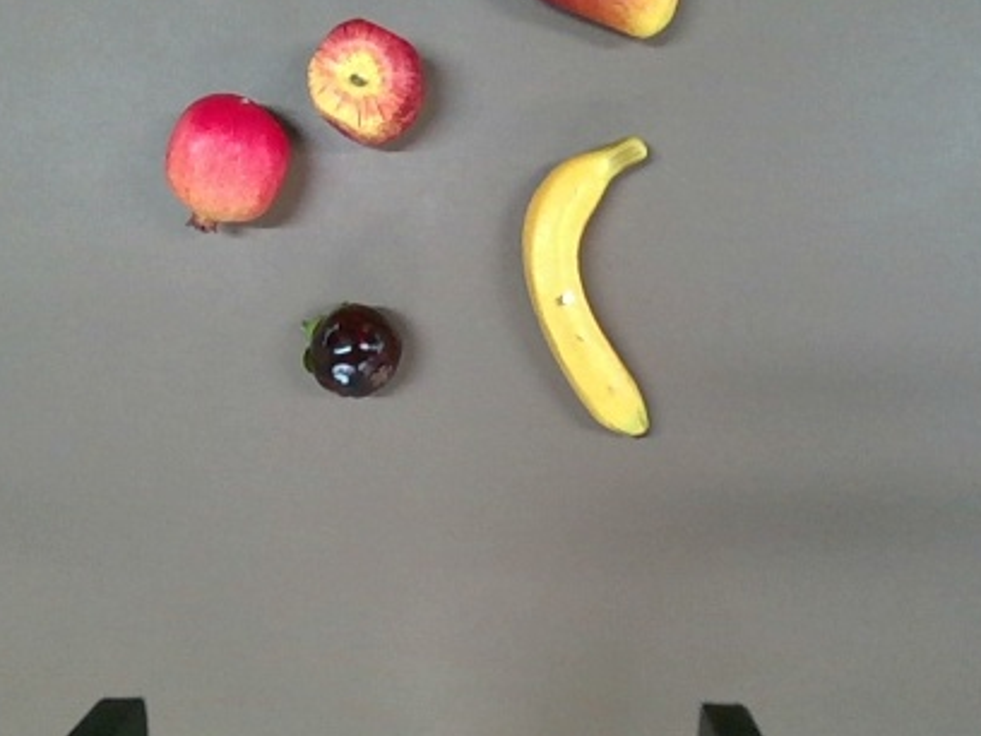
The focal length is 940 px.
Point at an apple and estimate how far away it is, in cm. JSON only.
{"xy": [364, 66], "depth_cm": 54.9}
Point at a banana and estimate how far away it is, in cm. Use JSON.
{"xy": [561, 208], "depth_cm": 57.9}
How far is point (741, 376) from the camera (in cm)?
62.9
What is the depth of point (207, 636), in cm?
69.2
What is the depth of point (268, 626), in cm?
68.7
